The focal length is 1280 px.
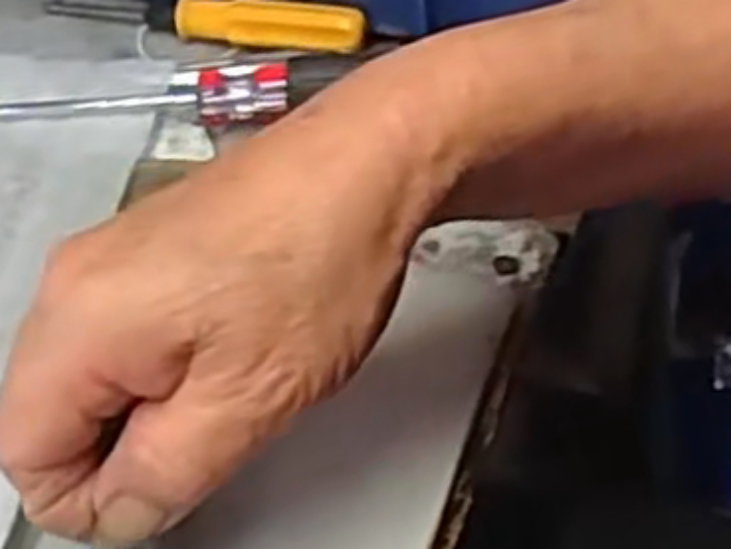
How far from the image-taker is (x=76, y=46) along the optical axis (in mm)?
465

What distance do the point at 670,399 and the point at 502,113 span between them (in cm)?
88.9

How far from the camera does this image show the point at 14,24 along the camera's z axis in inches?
18.96

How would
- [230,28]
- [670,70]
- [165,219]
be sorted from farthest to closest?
[230,28] > [670,70] > [165,219]

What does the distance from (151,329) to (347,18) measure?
22.6 centimetres

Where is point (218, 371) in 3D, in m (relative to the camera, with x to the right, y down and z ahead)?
(-0.029, 0.019, 0.248)

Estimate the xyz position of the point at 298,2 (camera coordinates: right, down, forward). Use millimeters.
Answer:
(-24, -95, 452)

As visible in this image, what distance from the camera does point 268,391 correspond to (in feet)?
0.814

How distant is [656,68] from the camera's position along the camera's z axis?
0.288m

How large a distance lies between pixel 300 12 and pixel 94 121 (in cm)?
8.1

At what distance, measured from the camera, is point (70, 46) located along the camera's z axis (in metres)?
0.466

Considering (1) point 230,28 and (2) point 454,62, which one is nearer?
(2) point 454,62

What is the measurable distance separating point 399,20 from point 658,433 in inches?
28.90

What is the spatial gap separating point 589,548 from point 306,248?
2.826 ft

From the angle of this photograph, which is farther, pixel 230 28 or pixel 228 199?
pixel 230 28

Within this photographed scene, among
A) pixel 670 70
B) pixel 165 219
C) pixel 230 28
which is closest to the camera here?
pixel 165 219

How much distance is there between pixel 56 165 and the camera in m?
0.417

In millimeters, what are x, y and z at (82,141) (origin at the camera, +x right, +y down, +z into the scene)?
(-93, -44, 421)

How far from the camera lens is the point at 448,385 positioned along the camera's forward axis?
1.125 ft

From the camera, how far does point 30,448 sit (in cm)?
25.6

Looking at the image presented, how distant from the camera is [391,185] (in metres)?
0.260
